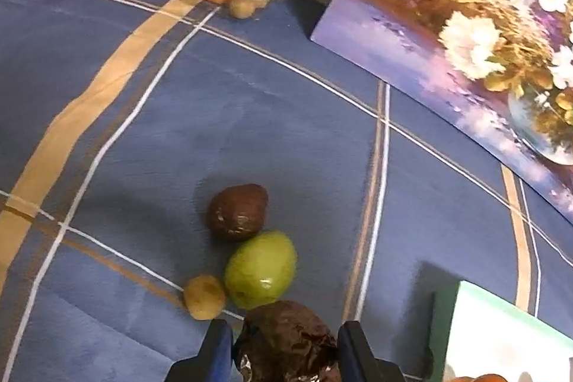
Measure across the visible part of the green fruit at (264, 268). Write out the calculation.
Real size ~ 4.5 cm
Endpoints: (226, 290), (295, 251)
Apparent size = sqrt((295 - 226)**2 + (290 - 251)**2) = 79 px
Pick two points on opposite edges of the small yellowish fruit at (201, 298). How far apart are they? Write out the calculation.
Real size ~ 2.4 cm
Endpoints: (184, 305), (224, 290)
Apparent size = sqrt((224 - 184)**2 + (305 - 290)**2) = 43 px
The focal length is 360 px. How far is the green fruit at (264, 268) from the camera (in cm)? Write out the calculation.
Distance from the camera = focal length * real size / apparent size = 360 * 4.5 / 79 = 20.5 cm
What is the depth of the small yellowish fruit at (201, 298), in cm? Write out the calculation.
Distance from the camera = focal length * real size / apparent size = 360 * 2.4 / 43 = 20.1 cm
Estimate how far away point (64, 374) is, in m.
0.159
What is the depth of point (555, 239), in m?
0.403
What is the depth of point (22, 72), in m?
0.206
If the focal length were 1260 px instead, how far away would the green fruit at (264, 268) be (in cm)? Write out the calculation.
Distance from the camera = focal length * real size / apparent size = 1260 * 4.5 / 79 = 71.8 cm
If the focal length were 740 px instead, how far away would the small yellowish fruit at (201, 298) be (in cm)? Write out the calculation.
Distance from the camera = focal length * real size / apparent size = 740 * 2.4 / 43 = 41.3 cm
